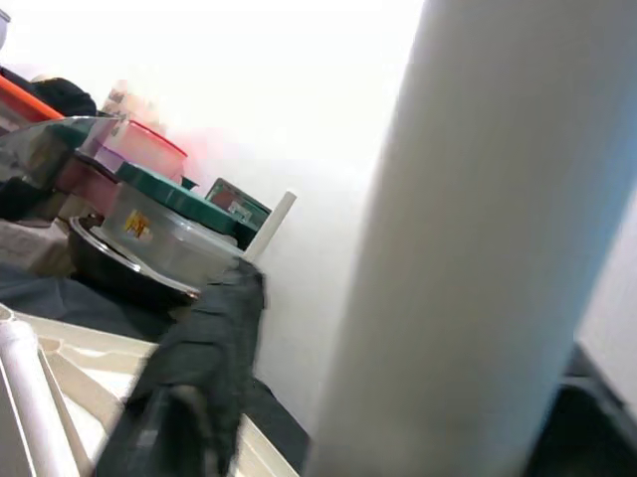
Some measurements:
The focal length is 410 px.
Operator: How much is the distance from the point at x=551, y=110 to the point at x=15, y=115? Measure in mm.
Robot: 1172 mm.
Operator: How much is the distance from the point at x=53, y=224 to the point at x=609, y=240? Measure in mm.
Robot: 1257 mm.
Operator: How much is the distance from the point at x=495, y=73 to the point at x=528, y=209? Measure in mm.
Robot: 23 mm.
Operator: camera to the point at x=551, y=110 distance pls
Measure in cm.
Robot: 6.3 cm.
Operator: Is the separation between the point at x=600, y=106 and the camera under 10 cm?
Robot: Yes.
